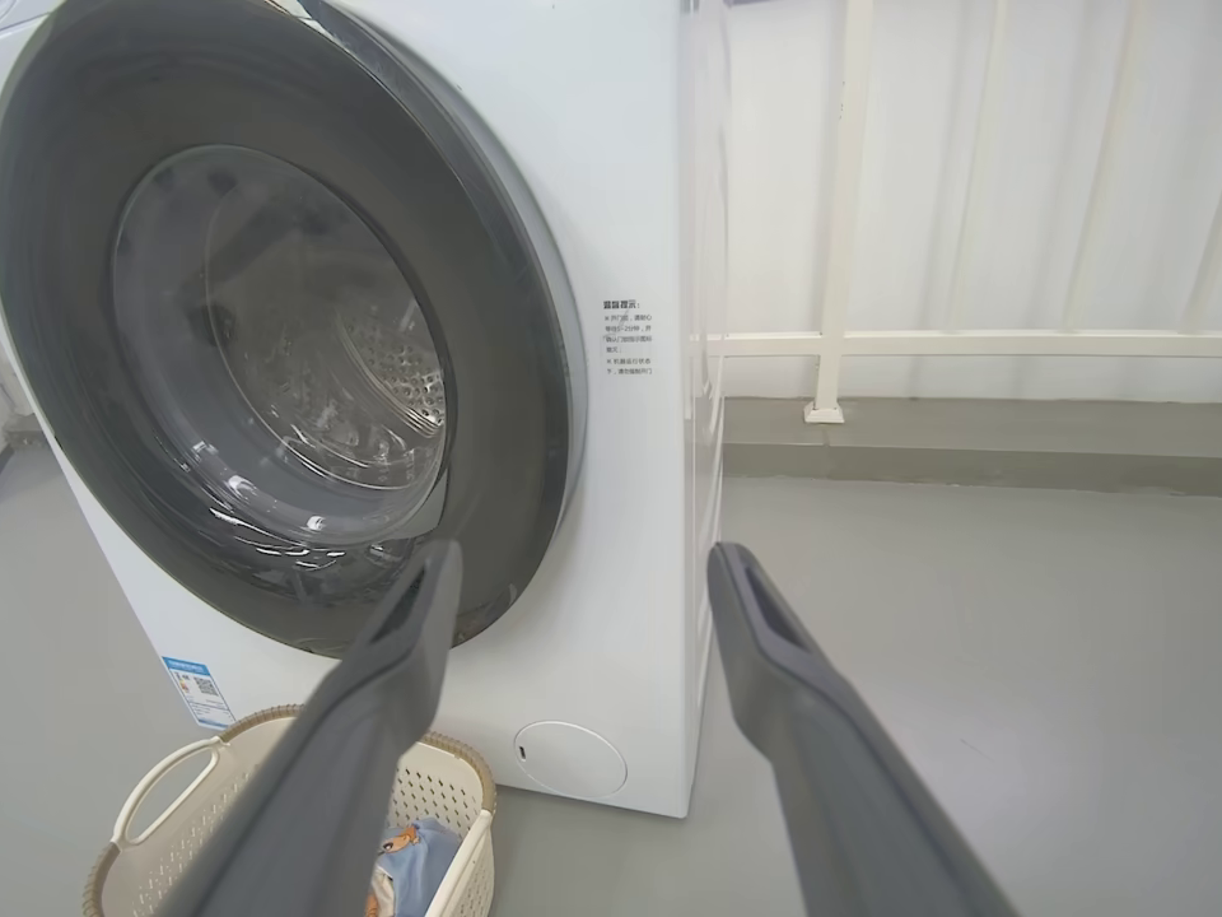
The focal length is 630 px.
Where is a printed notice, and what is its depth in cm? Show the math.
Pixel: (625, 320)
Edge pixels: (627, 299), (627, 375)
Span in the image = 375 - 299 = 76 px
Actual span ~ 4.4 cm
Distance from the camera = focal length * actual span / span in the image = 630 * 4.4 / 76 = 36.5 cm
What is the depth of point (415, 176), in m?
0.319
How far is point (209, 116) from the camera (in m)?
0.355
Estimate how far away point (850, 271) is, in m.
1.038
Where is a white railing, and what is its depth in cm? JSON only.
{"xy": [835, 341], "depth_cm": 108.2}
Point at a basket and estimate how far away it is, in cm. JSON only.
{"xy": [444, 791], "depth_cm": 52.6}
